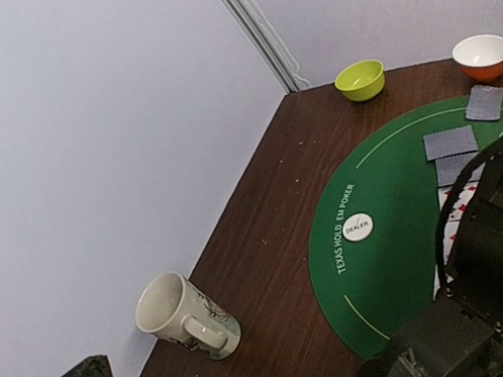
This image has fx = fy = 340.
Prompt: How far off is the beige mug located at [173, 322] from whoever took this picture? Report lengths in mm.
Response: Estimated at 390 millimeters.

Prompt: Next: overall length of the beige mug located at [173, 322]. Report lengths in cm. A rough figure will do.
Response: Around 15 centimeters, longest side.

